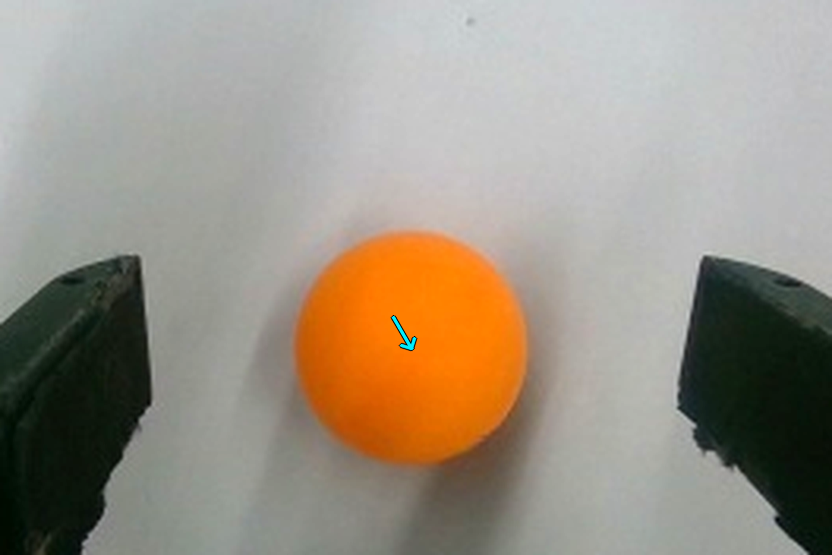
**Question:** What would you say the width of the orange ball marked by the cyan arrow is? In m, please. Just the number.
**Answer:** 0.042

